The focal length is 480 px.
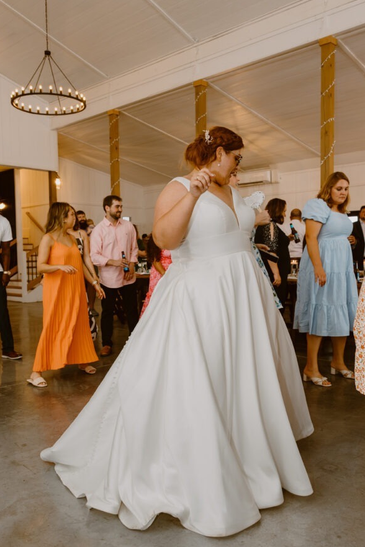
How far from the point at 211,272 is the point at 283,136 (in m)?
9.21

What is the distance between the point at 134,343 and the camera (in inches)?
80.9

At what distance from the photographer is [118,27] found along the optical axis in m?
7.64

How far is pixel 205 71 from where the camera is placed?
779 centimetres

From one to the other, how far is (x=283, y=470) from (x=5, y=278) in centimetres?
364

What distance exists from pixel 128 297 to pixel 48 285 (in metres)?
1.35

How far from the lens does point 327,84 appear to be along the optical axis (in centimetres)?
626

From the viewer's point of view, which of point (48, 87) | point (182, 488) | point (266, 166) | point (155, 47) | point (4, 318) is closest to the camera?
point (182, 488)

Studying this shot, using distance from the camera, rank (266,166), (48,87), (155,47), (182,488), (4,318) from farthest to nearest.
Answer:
(266,166)
(48,87)
(155,47)
(4,318)
(182,488)

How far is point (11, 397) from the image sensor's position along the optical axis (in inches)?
140

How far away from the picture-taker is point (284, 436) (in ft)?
6.37

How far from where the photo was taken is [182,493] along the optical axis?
1.82 metres

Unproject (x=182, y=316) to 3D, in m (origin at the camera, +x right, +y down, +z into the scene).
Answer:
(0.00, 0.18, 1.93)

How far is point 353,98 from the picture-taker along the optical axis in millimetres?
8333

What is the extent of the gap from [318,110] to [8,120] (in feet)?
20.7

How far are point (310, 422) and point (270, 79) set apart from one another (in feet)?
22.0

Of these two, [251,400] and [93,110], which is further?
[93,110]

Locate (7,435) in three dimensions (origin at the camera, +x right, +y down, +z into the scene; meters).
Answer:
(-1.05, 0.97, 2.82)

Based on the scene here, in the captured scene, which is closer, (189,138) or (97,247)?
(97,247)

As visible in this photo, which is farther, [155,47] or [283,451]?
[155,47]

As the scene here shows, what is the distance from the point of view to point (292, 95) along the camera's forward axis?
8.32 m

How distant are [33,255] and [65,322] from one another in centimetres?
880

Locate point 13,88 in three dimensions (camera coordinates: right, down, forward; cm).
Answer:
(-358, -391, 1008)
